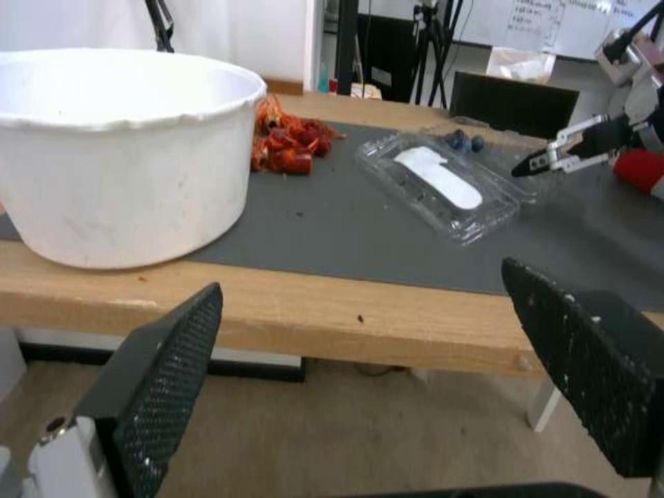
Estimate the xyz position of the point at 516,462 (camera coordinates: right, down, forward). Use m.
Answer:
(0.582, 0.499, 1.052)

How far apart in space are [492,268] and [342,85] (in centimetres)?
74.2

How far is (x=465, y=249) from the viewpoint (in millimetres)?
325

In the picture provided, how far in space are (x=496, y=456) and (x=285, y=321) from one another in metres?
1.095

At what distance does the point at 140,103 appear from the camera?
0.375 meters

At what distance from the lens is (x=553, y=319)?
0.301ft

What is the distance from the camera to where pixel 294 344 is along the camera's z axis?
23.4 centimetres

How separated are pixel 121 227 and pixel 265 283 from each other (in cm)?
10.4

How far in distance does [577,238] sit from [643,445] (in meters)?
0.367

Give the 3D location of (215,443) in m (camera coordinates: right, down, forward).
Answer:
(-0.349, 0.433, 1.004)

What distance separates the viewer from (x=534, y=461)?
3.483 ft

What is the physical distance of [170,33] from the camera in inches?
24.84

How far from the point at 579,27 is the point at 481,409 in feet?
8.040

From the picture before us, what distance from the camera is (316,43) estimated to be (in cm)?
85.2

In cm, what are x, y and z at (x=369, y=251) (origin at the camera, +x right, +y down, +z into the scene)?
(3.4, 0.0, 30.5)

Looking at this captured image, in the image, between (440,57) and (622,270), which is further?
(440,57)

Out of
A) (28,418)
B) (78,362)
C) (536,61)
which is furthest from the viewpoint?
(78,362)

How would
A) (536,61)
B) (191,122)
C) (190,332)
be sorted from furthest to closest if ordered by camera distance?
1. (536,61)
2. (191,122)
3. (190,332)

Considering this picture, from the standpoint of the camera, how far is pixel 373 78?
104.75 inches

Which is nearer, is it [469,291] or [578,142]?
[469,291]

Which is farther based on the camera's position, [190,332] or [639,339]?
[190,332]

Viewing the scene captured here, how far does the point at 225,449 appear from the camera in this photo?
0.994 metres

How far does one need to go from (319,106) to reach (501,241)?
47.9 centimetres
